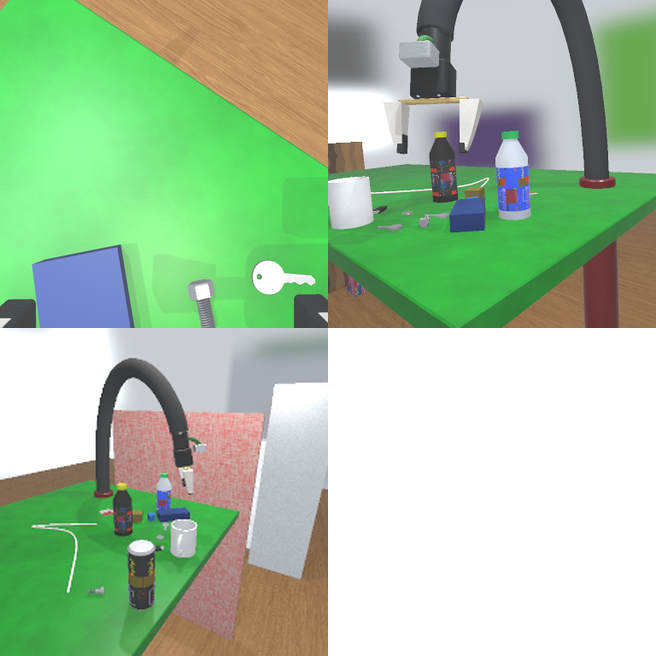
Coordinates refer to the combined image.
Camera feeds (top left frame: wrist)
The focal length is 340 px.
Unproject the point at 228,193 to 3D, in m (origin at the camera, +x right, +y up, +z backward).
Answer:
(0.049, -0.022, -0.256)

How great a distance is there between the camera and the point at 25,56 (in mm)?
267

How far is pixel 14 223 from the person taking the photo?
0.246m

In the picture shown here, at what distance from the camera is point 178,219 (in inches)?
9.89

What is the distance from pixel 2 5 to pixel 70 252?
1.311 meters

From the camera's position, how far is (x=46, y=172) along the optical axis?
253mm

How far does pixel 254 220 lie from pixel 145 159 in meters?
0.094

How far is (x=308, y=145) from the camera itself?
4.018 feet

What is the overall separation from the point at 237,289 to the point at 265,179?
0.274 feet

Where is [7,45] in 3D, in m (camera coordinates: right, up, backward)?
(-0.122, 0.092, -0.267)

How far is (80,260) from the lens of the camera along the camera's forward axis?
0.217 metres

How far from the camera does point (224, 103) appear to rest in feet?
0.878

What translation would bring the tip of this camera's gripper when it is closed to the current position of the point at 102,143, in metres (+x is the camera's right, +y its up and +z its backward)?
(-0.047, 0.072, -0.137)

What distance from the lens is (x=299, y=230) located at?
0.254m

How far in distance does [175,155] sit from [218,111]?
0.161 ft

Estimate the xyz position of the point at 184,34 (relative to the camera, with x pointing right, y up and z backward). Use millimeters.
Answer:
(76, 483, -1273)

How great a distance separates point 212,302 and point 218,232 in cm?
4.9

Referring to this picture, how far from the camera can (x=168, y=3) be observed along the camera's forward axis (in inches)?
50.83

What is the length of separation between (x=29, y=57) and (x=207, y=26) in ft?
3.736
